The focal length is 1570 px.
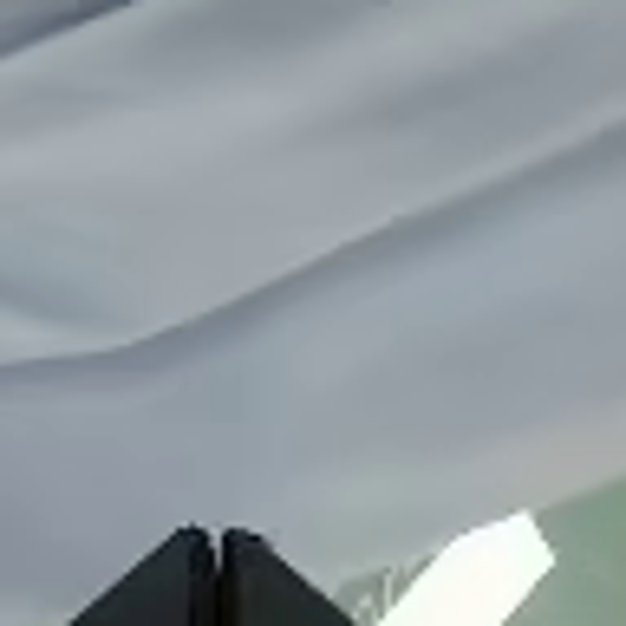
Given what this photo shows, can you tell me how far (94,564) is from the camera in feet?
1.275

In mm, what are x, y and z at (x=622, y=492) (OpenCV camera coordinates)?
(104, 60, 530)

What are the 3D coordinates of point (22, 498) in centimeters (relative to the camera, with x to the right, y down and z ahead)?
(-7.1, 4.5, 37.9)

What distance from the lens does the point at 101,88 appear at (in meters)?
0.407

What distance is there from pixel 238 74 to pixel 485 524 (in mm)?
158

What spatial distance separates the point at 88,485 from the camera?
0.392 metres

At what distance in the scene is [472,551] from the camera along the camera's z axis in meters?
0.479

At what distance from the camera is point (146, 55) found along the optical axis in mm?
418

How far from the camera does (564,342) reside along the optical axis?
0.518m

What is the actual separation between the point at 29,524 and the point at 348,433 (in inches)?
4.32

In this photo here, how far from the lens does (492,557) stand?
0.484 metres

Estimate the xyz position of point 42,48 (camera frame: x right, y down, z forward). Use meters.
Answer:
(-0.069, -0.068, 0.400)

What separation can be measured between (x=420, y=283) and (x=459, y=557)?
0.084 meters

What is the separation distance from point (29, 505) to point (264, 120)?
130mm

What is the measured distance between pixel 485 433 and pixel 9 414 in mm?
169

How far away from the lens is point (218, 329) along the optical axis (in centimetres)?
42.7

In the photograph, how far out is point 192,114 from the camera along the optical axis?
1.395ft

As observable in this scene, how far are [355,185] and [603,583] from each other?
161mm
